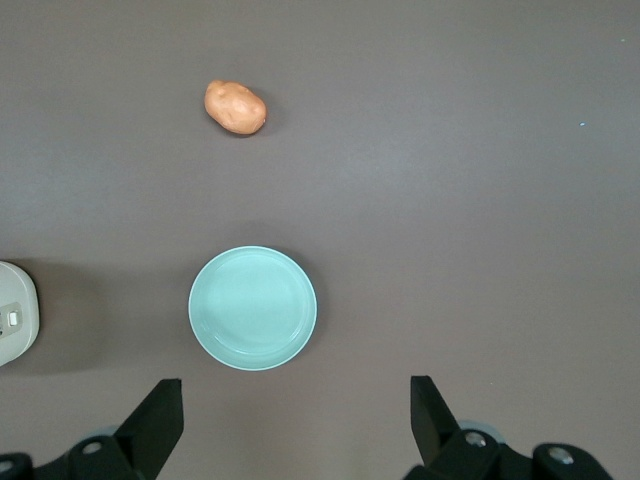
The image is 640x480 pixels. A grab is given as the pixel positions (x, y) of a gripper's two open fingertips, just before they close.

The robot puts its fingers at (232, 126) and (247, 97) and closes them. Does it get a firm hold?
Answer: No

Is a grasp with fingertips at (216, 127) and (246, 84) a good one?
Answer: Yes

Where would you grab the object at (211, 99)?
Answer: [[221, 133], [251, 84]]

